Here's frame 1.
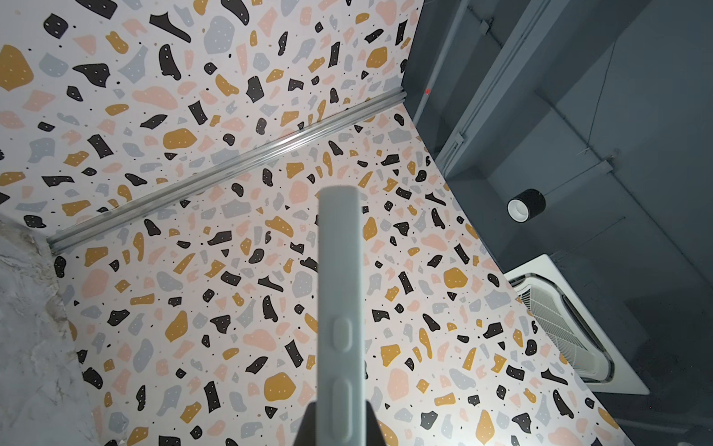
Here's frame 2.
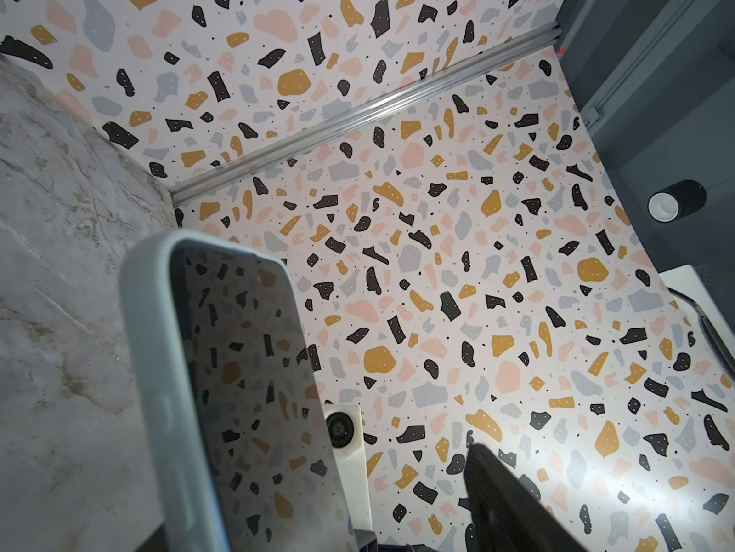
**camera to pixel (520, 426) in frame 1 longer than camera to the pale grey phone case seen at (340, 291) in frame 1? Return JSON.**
{"estimate": true}

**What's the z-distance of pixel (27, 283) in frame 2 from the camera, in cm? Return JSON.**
{"estimate_cm": 29}

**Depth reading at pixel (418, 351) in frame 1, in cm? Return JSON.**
{"estimate_cm": 71}

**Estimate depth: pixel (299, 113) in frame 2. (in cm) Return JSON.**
{"estimate_cm": 66}

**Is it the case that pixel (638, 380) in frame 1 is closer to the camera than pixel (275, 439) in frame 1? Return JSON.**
{"estimate": false}

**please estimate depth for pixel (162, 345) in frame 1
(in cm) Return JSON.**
{"estimate_cm": 61}

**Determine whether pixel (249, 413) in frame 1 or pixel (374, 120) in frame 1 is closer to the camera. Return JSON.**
{"estimate": "pixel (249, 413) in frame 1"}

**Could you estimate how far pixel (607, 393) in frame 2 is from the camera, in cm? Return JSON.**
{"estimate_cm": 64}

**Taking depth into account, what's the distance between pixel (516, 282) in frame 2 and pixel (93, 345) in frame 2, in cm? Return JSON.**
{"estimate_cm": 73}

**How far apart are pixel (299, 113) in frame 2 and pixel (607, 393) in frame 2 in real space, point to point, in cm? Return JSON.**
{"estimate_cm": 83}

